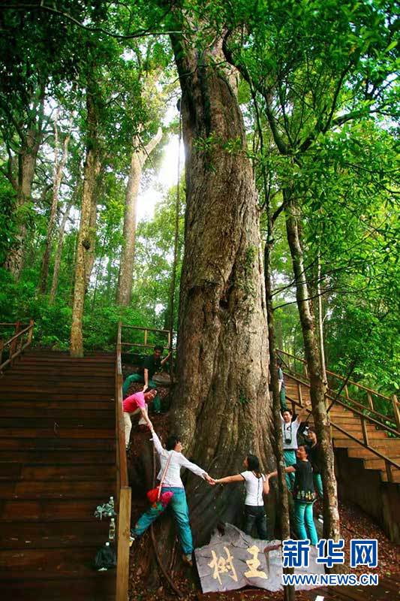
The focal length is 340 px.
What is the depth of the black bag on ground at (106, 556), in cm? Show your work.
Edge pixels: (105, 542), (105, 571)
Actual size ≈ 29.3 cm
Apparent size = 571 - 542 = 29 px
Depth = focal length * actual size / apparent size = 340 * 29.3 / 29 = 343.5 cm
